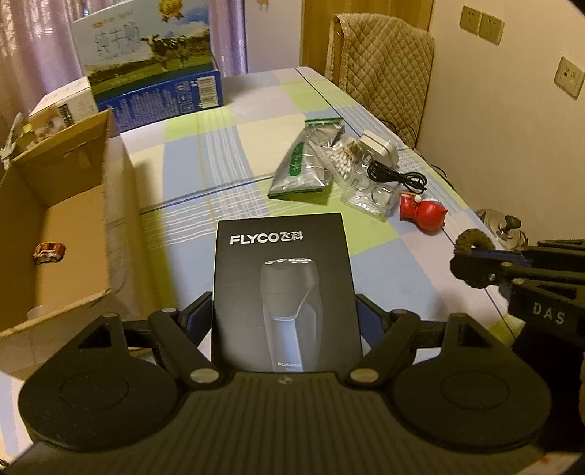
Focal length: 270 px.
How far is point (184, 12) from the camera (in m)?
0.367
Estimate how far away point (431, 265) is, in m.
0.317
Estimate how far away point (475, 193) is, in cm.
79.9
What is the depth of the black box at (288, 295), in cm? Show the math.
Actual size ≈ 7.5 cm
Opposite edges: (213, 295), (354, 295)
Size in pixels = 354 − 213 = 141 px
Distance = focal length × actual size / size in pixels = 270 × 7.5 / 141 = 14.4 cm
